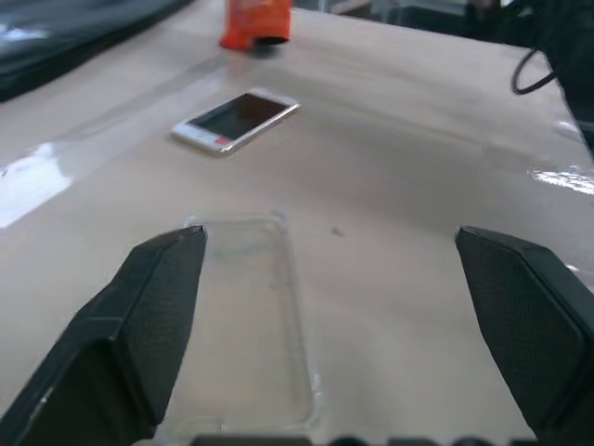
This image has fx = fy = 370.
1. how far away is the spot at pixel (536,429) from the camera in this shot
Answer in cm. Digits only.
6.7
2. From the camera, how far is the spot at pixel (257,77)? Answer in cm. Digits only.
37.6
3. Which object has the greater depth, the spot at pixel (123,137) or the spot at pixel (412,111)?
spot at pixel (412,111)
